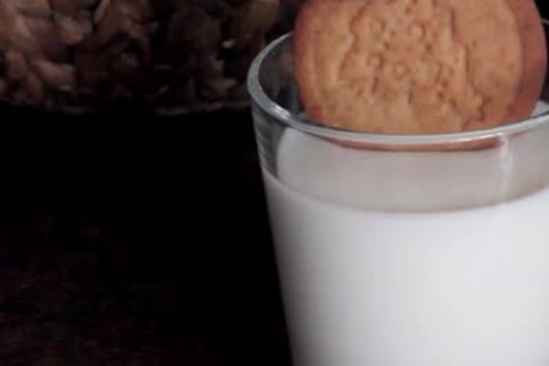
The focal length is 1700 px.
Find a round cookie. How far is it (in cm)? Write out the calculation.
Position in the image: (425, 47)
Edges: (296, 80), (541, 22)
Apparent size = √((541 - 296)² + (80 - 22)²) = 252 px
Physical size ≈ 6.1 cm
Depth = focal length · physical size / apparent size = 1700 · 6.1 / 252 = 41.2 cm
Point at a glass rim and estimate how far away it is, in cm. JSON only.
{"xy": [423, 138], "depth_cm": 38.8}
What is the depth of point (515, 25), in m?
0.412
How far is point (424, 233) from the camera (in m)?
0.404
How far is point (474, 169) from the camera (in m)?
0.403
